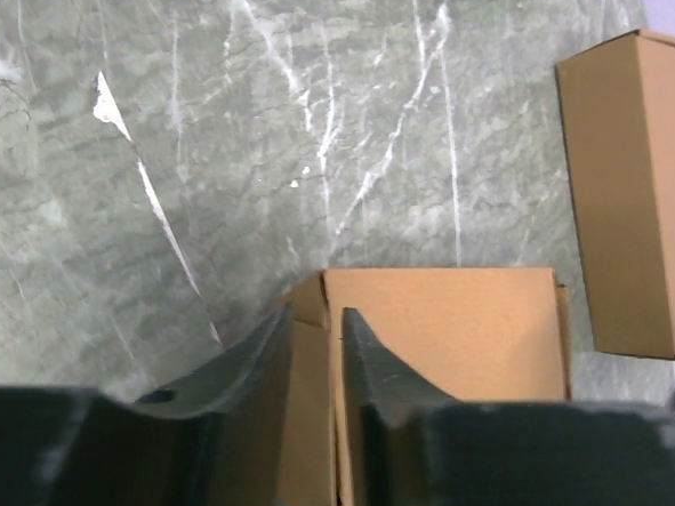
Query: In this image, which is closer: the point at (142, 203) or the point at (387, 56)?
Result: The closer one is the point at (142, 203).
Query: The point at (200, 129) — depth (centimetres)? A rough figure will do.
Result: 21 cm or so.
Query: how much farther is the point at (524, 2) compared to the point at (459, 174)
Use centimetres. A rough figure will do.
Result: About 6 cm.
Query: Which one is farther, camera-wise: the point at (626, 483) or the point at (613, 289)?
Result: The point at (613, 289) sits farther back.
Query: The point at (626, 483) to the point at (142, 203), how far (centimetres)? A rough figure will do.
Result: I'd say 19 cm.
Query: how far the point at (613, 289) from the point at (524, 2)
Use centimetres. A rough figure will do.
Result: Around 25 cm.
